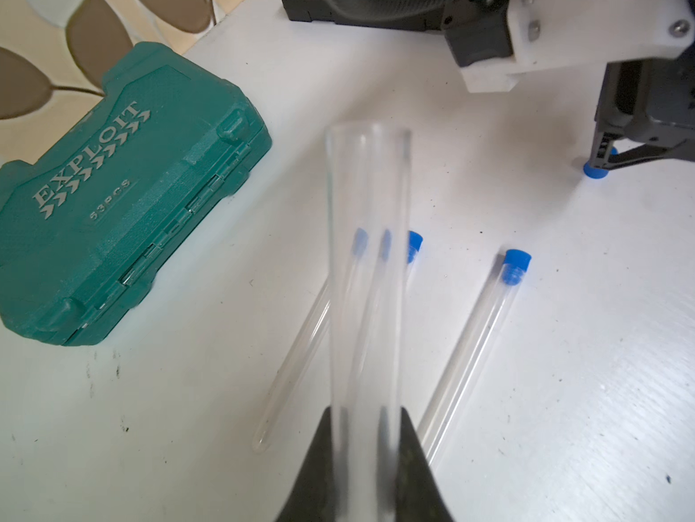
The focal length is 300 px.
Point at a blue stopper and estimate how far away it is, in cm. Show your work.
Pixel: (516, 261)
Edge pixels: (509, 284), (520, 250)
Size in the image = √((520 - 509)² + (284 - 250)²) = 36 px
Real size ≈ 2.3 cm
Depth = focal length · real size / size in the image = 300 · 2.3 / 36 = 19.2 cm
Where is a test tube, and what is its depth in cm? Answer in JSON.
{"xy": [460, 374], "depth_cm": 19.2}
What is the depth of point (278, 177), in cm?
27.8
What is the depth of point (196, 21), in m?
0.40
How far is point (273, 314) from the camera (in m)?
0.23
